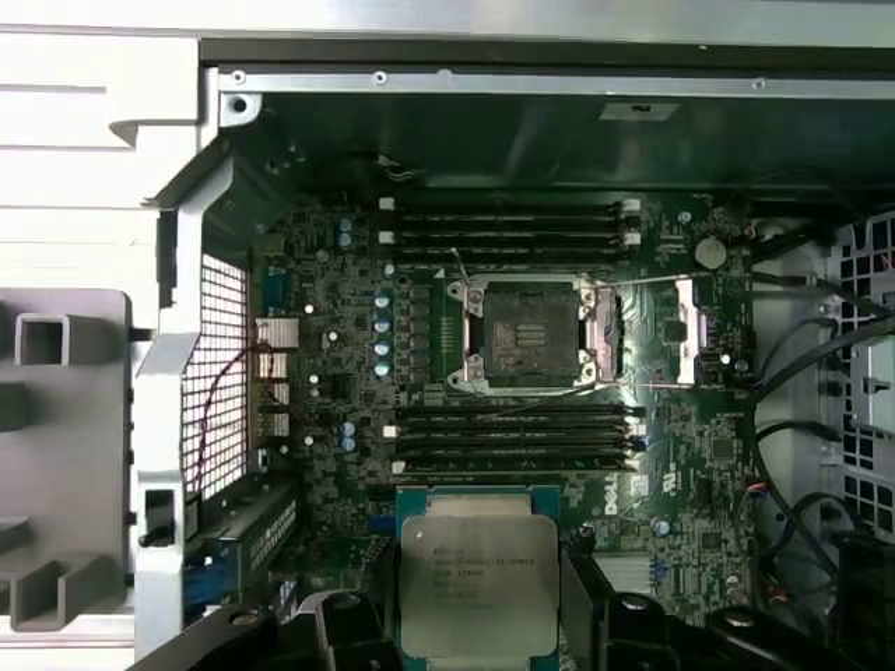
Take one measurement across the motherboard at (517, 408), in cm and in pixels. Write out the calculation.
Real size ≈ 29.8 cm
Edges: (263, 408), (743, 408)
Apparent size = 743 - 263 = 480 px
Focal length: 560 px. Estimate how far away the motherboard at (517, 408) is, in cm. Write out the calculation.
Distance from the camera = focal length × real size / apparent size = 560 × 29.8 / 480 = 34.8 cm
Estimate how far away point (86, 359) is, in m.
0.33
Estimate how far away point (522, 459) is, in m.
0.34
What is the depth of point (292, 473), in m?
0.34
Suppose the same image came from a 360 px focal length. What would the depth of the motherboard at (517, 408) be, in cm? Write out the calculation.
Distance from the camera = focal length × real size / apparent size = 360 × 29.8 / 480 = 22.4 cm
